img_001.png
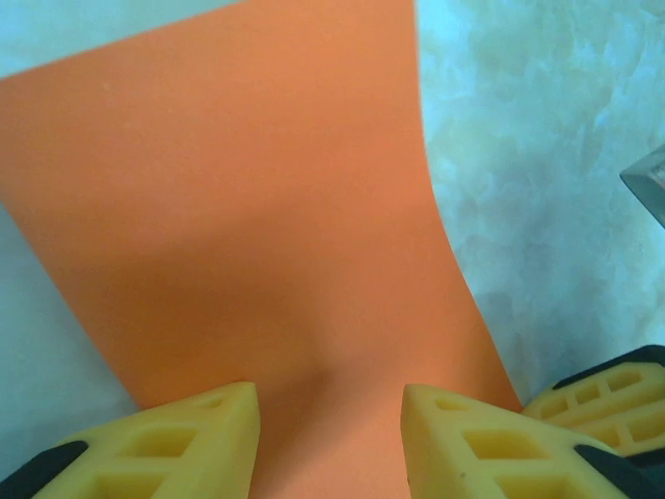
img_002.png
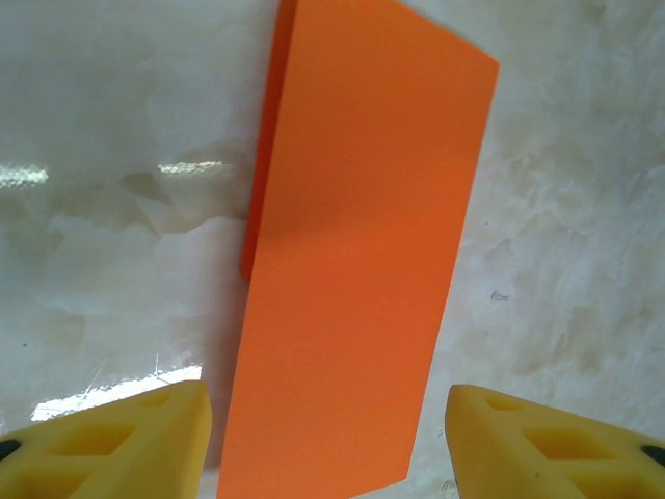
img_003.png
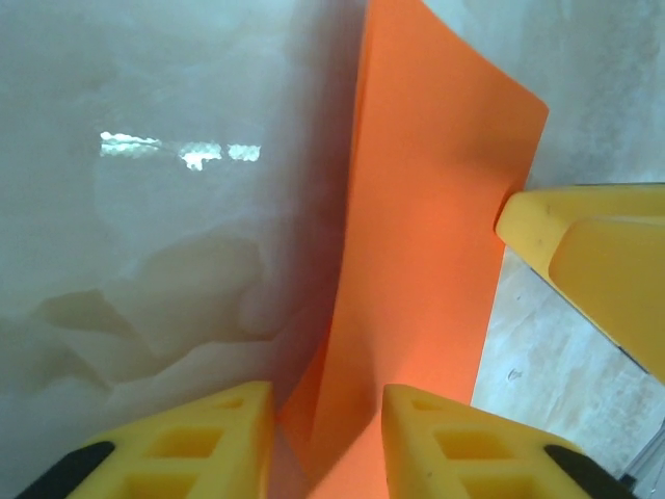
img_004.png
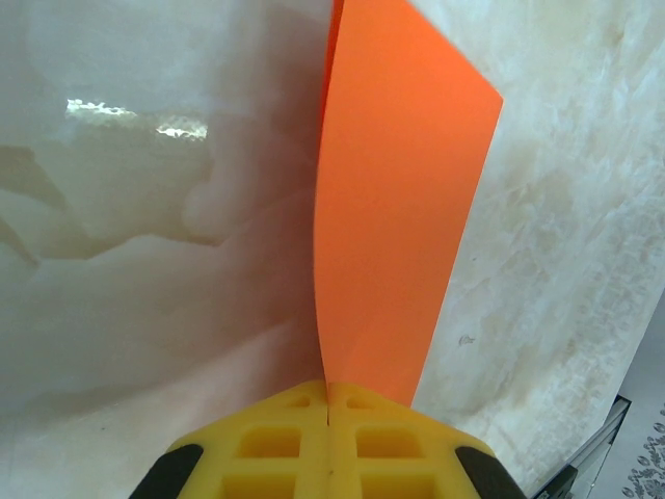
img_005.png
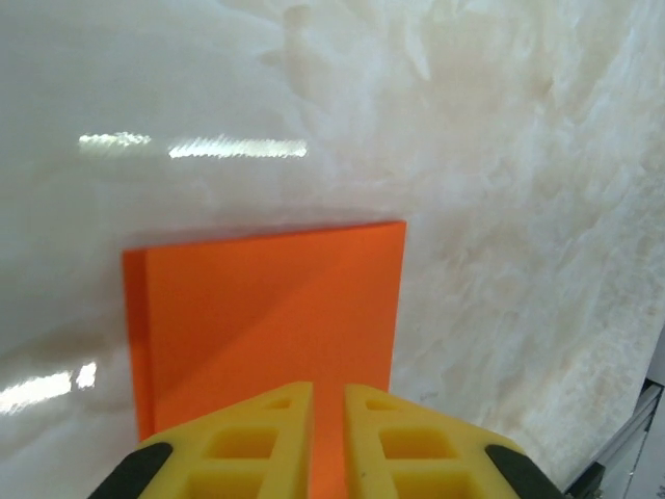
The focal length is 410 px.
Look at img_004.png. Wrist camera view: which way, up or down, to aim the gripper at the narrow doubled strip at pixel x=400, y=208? up
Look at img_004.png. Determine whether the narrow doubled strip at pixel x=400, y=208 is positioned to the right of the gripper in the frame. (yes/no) yes
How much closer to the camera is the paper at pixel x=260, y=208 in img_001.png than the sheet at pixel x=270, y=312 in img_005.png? 1 inch
